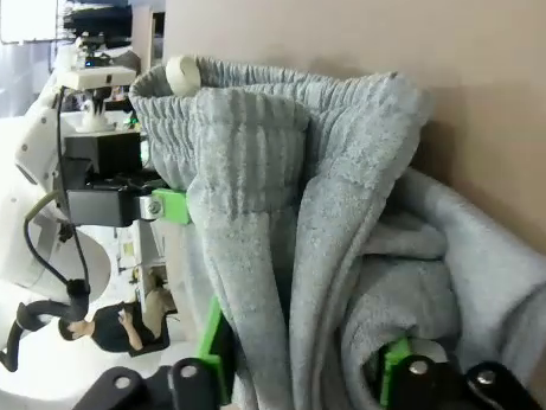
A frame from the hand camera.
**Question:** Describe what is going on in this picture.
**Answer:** Black grippers with green parts are holding a bunched-up grey garment over a plain tan surface. Part of a white robot arm with dark cables is visible behind it. In the background, a person in a dark top is sitting in a bright room, and the view appears turned on its side.

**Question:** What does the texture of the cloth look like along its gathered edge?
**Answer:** It is ribbed and puckered, with many small creases.

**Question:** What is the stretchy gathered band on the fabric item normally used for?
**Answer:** Keeping the garment snug on the body

**Question:** Camera-to-point at (315, 203) range (millimeters)?
**Answer:** 119

